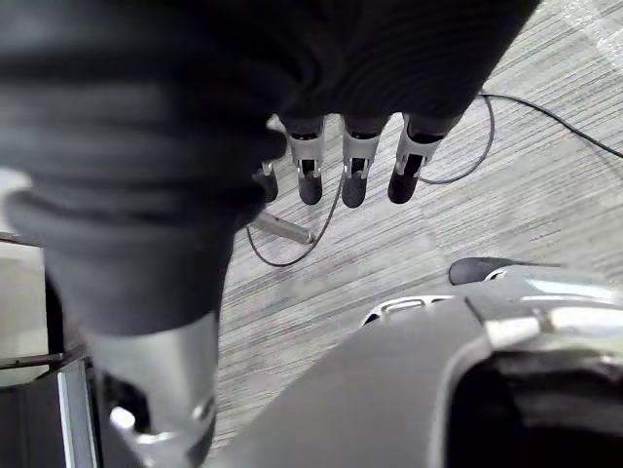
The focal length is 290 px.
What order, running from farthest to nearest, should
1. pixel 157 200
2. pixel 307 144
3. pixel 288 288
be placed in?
pixel 288 288, pixel 307 144, pixel 157 200

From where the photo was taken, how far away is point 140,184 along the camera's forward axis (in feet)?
0.157

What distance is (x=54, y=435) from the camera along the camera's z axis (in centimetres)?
68.4

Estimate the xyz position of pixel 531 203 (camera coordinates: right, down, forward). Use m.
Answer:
(0.399, -0.073, 0.516)

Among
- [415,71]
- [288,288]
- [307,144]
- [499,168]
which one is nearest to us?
[415,71]

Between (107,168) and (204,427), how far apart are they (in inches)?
2.44

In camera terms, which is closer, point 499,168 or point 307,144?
point 307,144

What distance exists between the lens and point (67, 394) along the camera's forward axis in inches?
27.91

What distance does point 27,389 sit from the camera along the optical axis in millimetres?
756

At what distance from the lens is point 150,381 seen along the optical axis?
62mm

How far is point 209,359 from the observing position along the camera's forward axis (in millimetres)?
68

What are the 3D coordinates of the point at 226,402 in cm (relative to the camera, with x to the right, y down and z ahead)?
(-19.7, 39.9, 74.8)

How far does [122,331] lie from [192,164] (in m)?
0.036

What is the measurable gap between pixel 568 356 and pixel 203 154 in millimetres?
128

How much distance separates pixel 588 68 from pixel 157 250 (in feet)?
2.444

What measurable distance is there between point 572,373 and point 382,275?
51.5 centimetres

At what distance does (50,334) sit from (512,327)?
4.215 feet

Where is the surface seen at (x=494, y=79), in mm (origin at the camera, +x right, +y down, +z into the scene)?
(360, -313, 556)

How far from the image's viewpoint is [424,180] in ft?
1.951

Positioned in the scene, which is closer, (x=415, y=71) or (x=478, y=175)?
(x=415, y=71)

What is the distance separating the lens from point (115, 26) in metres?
0.037

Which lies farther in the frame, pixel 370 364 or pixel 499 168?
pixel 499 168

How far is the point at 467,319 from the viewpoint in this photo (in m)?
0.105
